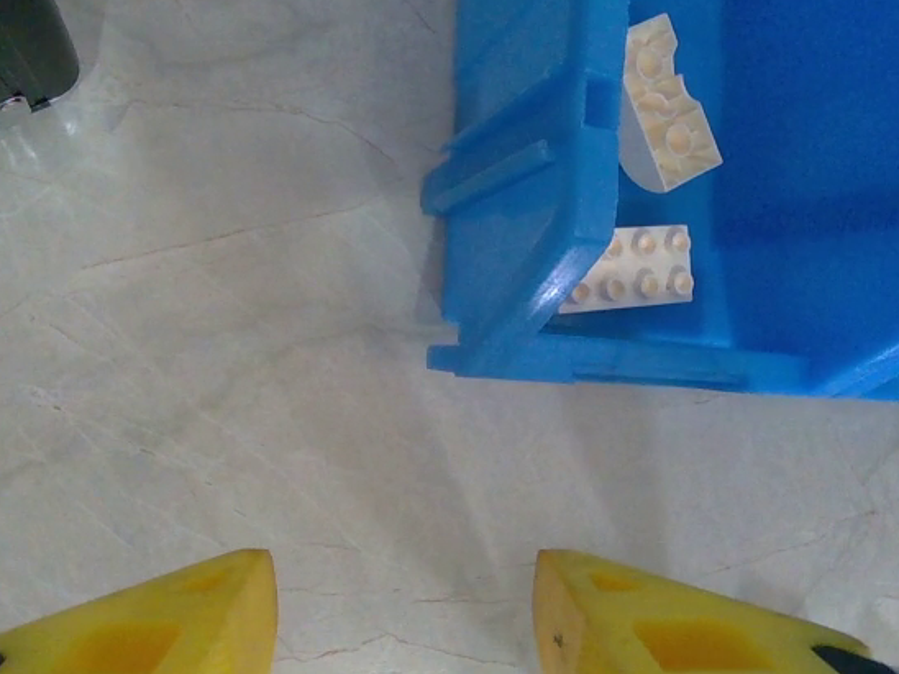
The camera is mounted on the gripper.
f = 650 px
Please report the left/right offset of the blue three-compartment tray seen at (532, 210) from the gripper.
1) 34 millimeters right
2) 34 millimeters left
1)

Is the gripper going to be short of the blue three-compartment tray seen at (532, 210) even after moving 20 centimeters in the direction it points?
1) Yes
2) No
2)

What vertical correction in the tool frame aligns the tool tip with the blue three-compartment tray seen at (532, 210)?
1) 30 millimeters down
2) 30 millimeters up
2)

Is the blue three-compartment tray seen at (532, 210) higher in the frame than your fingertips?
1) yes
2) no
1)

